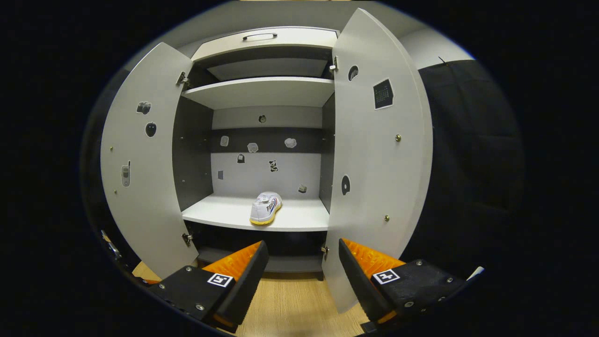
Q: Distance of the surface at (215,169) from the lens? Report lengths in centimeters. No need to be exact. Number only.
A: 62
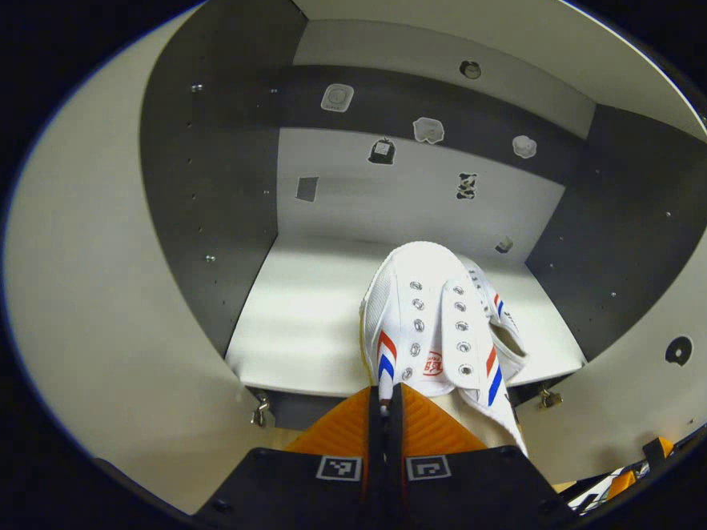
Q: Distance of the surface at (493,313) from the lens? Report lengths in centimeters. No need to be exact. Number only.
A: 19
